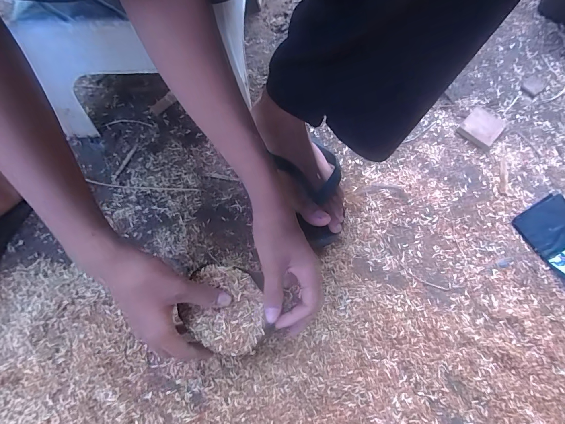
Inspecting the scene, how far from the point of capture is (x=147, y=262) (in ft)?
1.00

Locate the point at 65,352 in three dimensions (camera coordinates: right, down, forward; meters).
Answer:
(-0.271, 0.177, 0.425)

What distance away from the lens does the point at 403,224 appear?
1.532 feet

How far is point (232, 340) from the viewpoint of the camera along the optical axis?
33.8 centimetres

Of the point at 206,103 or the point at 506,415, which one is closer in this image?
the point at 206,103

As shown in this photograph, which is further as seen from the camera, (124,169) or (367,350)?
(124,169)

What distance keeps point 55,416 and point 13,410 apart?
0.05m

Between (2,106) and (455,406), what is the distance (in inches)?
21.42

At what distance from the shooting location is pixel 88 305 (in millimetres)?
449

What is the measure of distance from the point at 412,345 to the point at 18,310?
0.53 metres

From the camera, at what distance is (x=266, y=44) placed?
0.59 m

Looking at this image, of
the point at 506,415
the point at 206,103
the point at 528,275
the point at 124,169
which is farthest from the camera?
the point at 124,169

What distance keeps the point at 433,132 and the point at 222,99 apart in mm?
371

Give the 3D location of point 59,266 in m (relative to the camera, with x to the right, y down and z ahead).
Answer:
(-0.311, 0.077, 0.475)

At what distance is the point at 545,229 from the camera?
17.17 inches

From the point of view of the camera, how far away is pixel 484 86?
54.1 centimetres

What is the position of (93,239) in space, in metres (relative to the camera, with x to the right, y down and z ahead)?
(-0.158, 0.024, 0.283)

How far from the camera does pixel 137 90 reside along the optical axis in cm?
57.2

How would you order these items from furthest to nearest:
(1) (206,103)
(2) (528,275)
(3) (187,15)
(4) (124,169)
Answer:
(4) (124,169)
(2) (528,275)
(1) (206,103)
(3) (187,15)

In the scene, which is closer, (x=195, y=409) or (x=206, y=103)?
(x=206, y=103)

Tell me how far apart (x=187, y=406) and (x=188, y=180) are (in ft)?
1.01

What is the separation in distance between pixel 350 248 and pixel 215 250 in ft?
0.64

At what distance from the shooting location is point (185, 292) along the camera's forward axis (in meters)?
0.32
